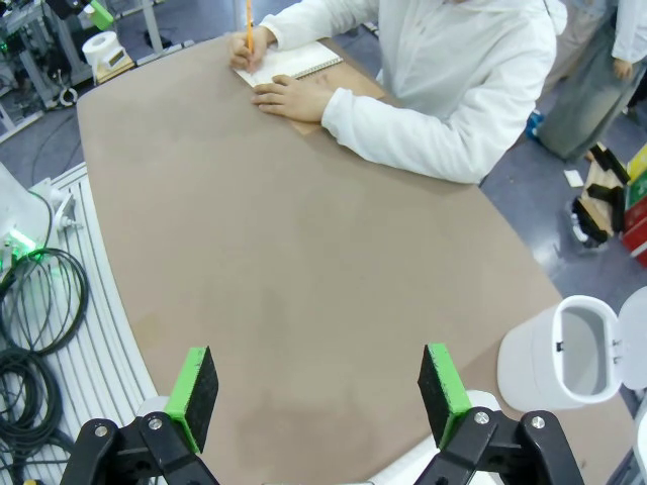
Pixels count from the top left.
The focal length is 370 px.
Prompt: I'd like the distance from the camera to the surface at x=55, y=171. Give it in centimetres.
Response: Its depth is about 159.3 centimetres.

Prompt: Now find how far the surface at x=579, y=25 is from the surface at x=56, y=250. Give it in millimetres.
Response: Best guess: 2047 millimetres.

